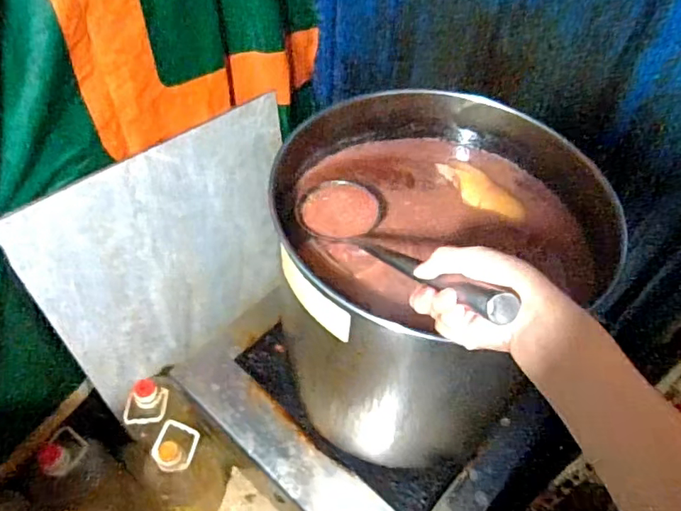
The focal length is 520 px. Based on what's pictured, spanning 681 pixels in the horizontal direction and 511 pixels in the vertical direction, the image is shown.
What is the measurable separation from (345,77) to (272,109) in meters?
0.209

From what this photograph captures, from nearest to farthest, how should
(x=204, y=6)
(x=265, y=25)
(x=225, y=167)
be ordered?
(x=204, y=6)
(x=265, y=25)
(x=225, y=167)

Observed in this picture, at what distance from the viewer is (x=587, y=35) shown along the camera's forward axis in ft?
2.812

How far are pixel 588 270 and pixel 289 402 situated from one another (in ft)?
2.058

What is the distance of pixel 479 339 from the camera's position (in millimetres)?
427

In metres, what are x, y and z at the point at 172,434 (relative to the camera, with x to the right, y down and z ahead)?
(-0.364, 0.387, 1.130)

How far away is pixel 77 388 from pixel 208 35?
865 millimetres

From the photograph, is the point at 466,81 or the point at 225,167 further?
the point at 225,167

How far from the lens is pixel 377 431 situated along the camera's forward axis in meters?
0.986

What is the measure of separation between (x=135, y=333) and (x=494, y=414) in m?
0.834

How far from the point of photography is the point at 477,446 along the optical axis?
39.73 inches

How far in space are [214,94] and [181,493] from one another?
2.914 ft

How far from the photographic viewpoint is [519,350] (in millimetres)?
395

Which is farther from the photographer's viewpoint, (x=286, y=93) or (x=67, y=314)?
(x=286, y=93)

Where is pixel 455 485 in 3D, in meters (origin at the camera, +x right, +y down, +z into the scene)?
(0.220, 0.437, 0.997)

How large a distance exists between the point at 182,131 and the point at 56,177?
0.258 metres

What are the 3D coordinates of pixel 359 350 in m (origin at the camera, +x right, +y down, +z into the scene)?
(0.027, 0.135, 0.744)

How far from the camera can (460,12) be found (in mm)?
979

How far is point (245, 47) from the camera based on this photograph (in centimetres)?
106.3

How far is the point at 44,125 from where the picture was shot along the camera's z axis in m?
0.848

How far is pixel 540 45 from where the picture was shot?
35.85 inches

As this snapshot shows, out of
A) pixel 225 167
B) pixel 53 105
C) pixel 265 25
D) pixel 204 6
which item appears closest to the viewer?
pixel 53 105

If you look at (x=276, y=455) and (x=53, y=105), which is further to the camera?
(x=276, y=455)
